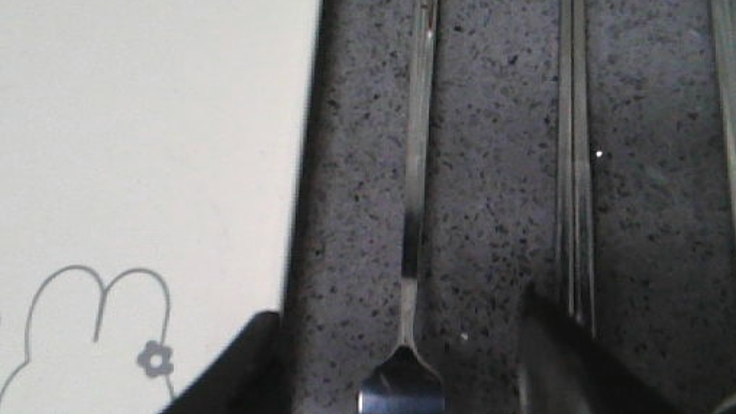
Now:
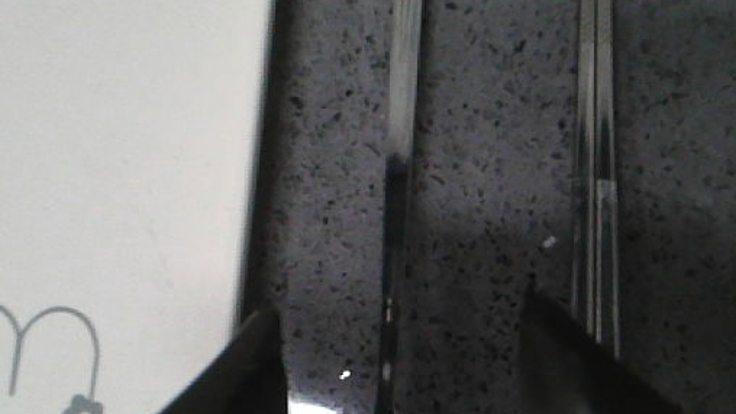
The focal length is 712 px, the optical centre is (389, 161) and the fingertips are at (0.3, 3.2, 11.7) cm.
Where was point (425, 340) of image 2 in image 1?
[437, 294]
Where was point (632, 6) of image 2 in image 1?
[601, 29]
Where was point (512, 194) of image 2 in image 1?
[507, 176]
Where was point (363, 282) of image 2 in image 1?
[387, 247]
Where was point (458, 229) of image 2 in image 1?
[464, 204]
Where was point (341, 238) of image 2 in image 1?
[369, 212]
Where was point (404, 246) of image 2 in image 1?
[421, 218]
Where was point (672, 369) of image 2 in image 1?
[638, 316]
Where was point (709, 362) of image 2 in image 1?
[668, 310]
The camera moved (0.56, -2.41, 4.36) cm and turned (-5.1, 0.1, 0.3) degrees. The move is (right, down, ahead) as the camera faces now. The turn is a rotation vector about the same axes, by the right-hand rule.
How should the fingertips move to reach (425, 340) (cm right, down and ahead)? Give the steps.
Match in image 1: (437, 294)
Lens distortion: small
Corrected for the turn = (437, 294) rotated by (5.1, -0.1, -0.3) degrees = (436, 229)
Shift in y = 229 - 340 = -111 px
Pixels from centre = 229 - 161 = 68 px
Depth = (focal length * move down - pixels from centre * move ahead) / shift = (712 * (-2.41) - 68 * 4.36) / (-111) = (-1715.92 - 296.48) / (-111) = -2012.4 / (-111) = 18.1 cm
Right of the camera = (x - centre x) * depth / focal length = (425 - 389) * 18.1 / 712 = 0.9 cm
Down from the camera = (y - centre y) * depth / focal length = (340 - 161) * 18.1 / 712 = 4.6 cm
From the fingertips = (right, down, depth) - fingertips = (0.9, 4.6, 18.1) - (0.3, 3.2, 11.7) = (0.6, 1.4, 6.4) cm
Would closing now pinch that exact spot? no
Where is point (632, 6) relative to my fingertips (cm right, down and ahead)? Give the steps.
Match in image 1: (601, 29)
Lens distortion: small
Corrected for the turn = (601, 29) rotated by (5.1, -0.1, -0.3) degrees = (603, -39)
Shift in y = -39 - 6 = -45 px
Pixels from centre = -39 - 161 = -200 px
Depth = (focal length * move down - pixels from centre * move ahead) / shift = (712 * (-2.41) - (-200) * 4.36) / (-45) = (-1715.92 - (-872)) / (-45) = -843.92 / (-45) = 18.8 cm
Right of the camera = (x - centre x) * depth / focal length = (632 - 389) * 18.8 / 712 = 6.4 cm
Down from the camera = (y - centre y) * depth / focal length = (6 - 161) * 18.8 / 712 = -4.1 cm
From the fingertips = (right, down, depth) - fingertips = (6.4, -4.1, 18.8) - (0.3, 3.2, 11.7) = (6.1, -7.3, 7.1) cm
Would closing now pinch that exact spot? no
